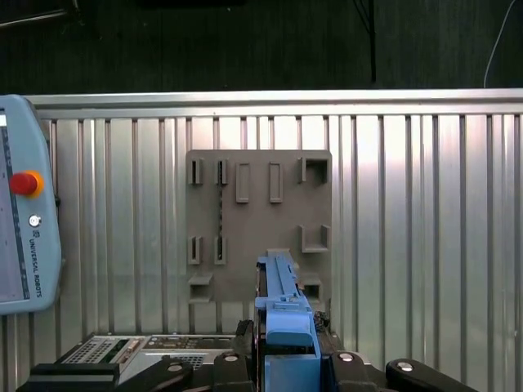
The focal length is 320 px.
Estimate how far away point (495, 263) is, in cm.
46.6
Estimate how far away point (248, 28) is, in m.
1.29
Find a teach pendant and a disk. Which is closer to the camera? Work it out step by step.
Teach pendant: pixel (25, 212), depth ≈ 42.7 cm
Disk: pixel (283, 310), depth ≈ 13.6 cm
Comparison: 13.6 < 42.7
Closer to the camera: disk
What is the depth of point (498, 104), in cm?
46.4
